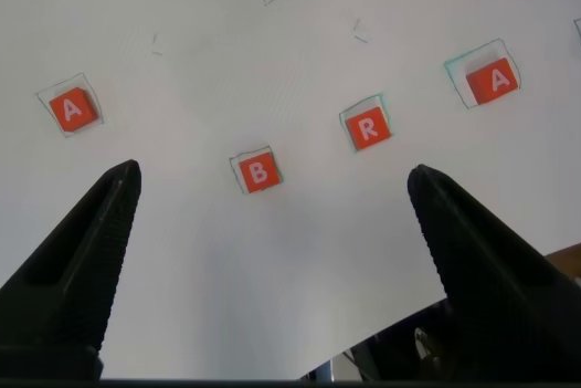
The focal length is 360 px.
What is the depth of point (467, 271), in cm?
9.1
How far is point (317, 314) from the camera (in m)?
0.343
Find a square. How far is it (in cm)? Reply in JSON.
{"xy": [473, 61], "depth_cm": 32.4}
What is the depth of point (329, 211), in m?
0.336
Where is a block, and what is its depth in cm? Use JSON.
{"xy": [492, 82], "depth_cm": 31.1}
